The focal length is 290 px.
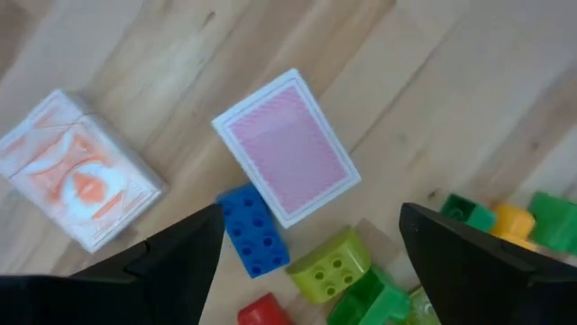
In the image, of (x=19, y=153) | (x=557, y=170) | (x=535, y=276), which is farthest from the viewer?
(x=557, y=170)

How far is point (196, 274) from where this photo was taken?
0.267ft

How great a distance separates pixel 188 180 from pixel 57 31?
13.1 cm

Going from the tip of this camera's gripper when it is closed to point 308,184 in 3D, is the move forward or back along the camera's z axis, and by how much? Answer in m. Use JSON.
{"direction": "forward", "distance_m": 0.096}

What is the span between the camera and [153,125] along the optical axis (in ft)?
0.69

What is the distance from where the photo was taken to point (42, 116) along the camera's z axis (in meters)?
0.18

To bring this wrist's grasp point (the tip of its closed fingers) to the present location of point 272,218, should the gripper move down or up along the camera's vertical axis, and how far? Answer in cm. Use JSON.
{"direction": "down", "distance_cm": 2.2}

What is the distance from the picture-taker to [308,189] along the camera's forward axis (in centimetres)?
20.6

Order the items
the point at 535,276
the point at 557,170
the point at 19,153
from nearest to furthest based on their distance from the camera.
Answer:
the point at 535,276 → the point at 19,153 → the point at 557,170

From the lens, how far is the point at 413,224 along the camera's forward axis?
9.8 cm

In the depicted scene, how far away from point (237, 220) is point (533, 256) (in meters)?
0.17

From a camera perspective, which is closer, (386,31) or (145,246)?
(145,246)

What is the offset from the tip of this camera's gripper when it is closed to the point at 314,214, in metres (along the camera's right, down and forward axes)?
(0.009, 0.019, 0.120)

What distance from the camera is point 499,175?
0.24 meters

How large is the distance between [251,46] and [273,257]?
150 mm

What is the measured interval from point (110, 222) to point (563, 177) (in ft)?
1.17

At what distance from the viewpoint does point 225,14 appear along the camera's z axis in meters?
0.20

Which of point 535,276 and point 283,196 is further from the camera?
point 283,196

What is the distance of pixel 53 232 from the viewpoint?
0.22 metres

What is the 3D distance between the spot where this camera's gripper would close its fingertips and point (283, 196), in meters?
0.10

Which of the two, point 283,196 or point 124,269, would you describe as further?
point 283,196

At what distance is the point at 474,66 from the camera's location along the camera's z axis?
22.1 cm

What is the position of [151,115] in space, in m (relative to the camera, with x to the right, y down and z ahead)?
(-0.099, -0.036, 0.207)

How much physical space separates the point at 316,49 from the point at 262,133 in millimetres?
73

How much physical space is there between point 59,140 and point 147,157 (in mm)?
52

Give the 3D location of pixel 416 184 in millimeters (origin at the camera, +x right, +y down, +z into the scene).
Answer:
(100, 15, 233)

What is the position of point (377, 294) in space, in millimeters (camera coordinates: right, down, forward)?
(64, 95, 214)
